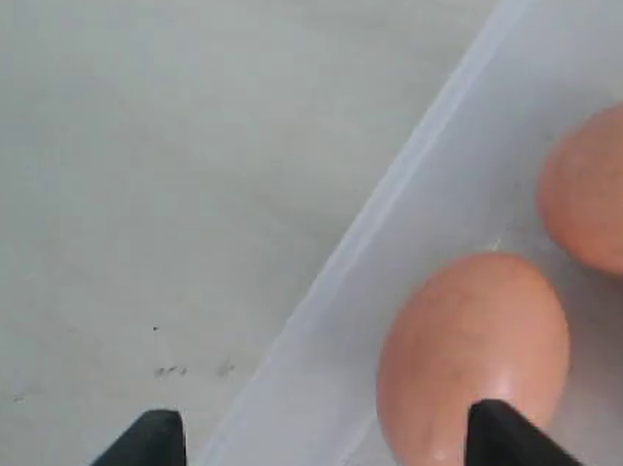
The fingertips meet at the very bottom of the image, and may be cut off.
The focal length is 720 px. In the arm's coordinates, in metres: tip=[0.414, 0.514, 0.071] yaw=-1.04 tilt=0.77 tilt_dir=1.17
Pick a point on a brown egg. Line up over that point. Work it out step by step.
Brown egg: at (477, 365)
Spot straight below the gripper: (429, 454)
Offset right in the image ≈ 0.013 m
Offset up in the image ≈ 0.019 m
Image right, in the arm's axes = (cos(yaw), sin(yaw)) = (cos(-1.04), sin(-1.04)) = (0.506, -0.862)
Image up, in the arm's axes = (-sin(yaw), cos(yaw)) = (0.862, 0.506)
Move = offset right × image right + offset up × image up = 0.013 × (0.506, -0.862) + 0.019 × (0.862, 0.506) = (0.023, -0.002) m
Target = tip + move = (0.414, 0.514) + (0.023, -0.002) = (0.437, 0.512) m
Length of the move = √(0.023² + (-0.002)²) = 0.023 m
Already lined up (within 0.02 m)? 0.023 ≥ 0.02, so no
